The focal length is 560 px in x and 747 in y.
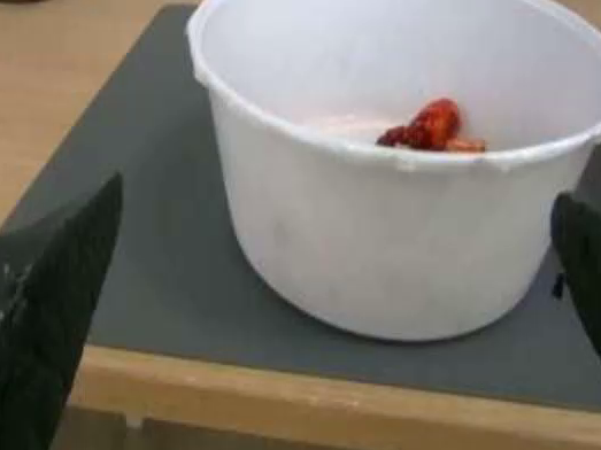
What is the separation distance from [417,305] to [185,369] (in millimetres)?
118

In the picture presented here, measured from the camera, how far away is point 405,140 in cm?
38.0

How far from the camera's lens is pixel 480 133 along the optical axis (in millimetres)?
381

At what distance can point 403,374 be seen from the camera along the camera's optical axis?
28.2 centimetres

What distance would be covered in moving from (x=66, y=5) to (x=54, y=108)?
0.202 meters

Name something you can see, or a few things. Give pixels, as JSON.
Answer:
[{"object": "white bowl", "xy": [408, 152]}]

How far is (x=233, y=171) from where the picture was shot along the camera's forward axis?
0.289 meters

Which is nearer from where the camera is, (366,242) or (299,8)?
(366,242)

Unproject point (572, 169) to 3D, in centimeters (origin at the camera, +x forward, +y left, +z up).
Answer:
(25.3, -12.3, 1.9)

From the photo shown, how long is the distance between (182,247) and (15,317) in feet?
0.838

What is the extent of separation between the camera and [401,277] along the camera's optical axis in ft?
0.880

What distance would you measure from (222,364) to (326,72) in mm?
207

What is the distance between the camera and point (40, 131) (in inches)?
16.72

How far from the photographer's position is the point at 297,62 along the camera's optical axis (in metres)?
0.412

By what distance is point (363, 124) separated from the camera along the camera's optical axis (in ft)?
1.415

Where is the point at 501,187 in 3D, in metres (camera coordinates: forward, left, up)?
(0.241, -0.087, 0.012)

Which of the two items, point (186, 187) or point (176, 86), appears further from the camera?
point (176, 86)

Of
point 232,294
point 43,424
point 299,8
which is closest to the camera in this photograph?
point 43,424
